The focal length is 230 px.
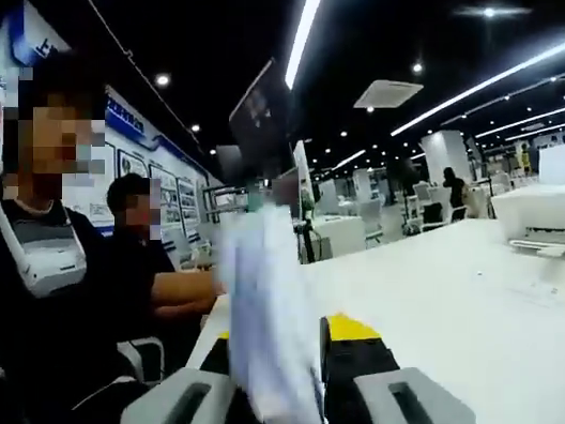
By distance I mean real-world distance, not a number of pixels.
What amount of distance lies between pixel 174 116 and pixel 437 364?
4.045 metres

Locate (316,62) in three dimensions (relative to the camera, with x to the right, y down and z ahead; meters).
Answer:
(0.410, -1.980, 2.486)

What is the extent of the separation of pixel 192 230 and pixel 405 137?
5220mm

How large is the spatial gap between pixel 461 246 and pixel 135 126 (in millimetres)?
3067

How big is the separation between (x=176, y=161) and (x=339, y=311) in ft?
13.100

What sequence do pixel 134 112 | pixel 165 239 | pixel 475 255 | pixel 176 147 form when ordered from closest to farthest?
pixel 475 255
pixel 134 112
pixel 165 239
pixel 176 147

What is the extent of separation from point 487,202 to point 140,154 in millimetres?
4940

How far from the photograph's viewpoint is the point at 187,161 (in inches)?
172.20

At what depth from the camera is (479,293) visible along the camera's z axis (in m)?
0.267

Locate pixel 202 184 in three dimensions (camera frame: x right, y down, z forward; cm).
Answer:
(-198.4, -67.8, 533.6)

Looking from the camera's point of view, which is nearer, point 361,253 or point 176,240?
point 361,253

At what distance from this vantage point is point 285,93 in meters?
0.818

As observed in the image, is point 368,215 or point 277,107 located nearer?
point 277,107

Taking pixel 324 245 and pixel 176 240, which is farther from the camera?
pixel 176 240

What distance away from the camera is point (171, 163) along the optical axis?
11.276 feet

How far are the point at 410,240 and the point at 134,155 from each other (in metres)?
2.750

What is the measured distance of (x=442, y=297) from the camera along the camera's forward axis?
31.7cm

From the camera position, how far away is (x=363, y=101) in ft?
10.225

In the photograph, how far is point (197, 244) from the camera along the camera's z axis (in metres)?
4.056

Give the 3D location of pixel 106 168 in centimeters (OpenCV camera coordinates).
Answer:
(-163.2, -40.3, 158.3)

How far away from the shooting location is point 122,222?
0.767 meters

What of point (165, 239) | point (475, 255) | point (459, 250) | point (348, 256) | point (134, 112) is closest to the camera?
point (475, 255)

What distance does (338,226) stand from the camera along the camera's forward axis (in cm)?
217.9
